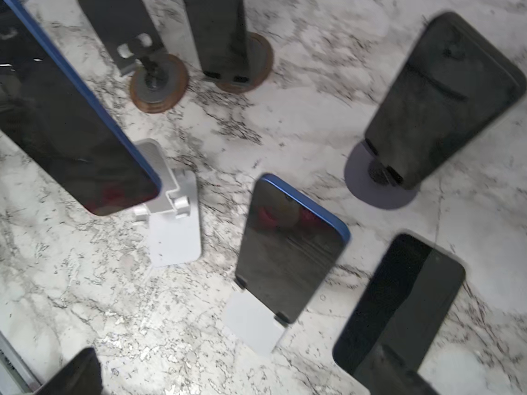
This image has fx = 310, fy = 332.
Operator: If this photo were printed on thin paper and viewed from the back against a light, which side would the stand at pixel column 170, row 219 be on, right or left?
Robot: Right
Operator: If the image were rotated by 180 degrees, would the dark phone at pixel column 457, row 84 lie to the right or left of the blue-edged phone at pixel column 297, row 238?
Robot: Left
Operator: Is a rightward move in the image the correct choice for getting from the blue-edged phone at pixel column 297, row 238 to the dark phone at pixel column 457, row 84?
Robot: Yes
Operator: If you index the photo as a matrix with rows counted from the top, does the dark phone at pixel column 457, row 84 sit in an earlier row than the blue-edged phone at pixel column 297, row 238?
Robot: Yes
